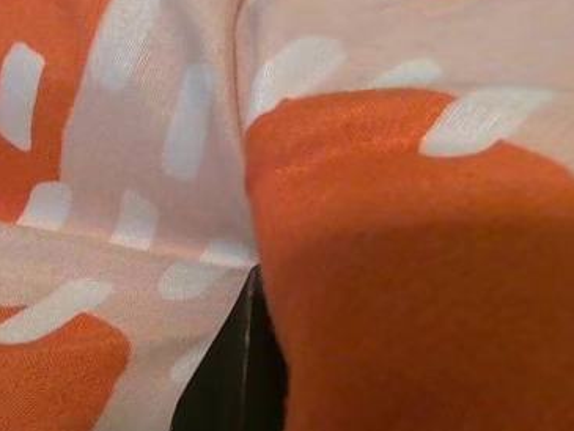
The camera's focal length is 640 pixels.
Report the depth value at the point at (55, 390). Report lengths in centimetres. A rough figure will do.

Its depth is about 9 cm.

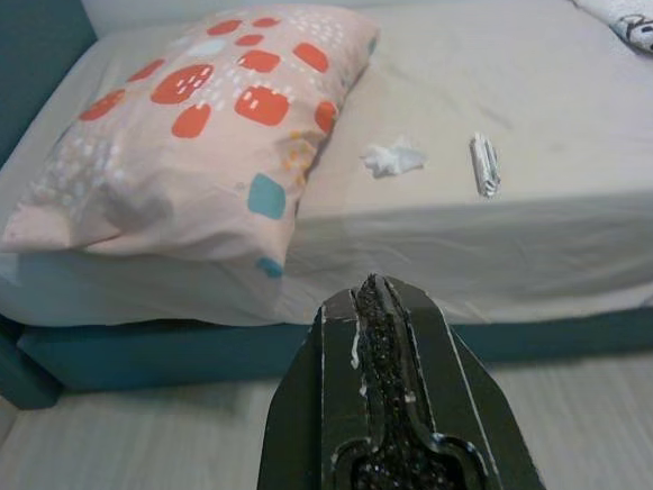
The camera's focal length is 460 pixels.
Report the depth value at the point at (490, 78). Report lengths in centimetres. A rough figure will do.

Its depth is about 85 cm.

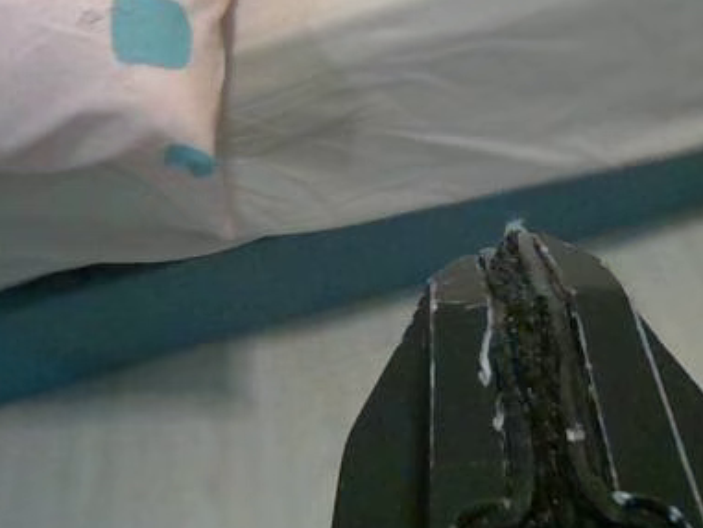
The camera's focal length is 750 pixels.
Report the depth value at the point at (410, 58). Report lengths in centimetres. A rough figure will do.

Its depth is about 57 cm.

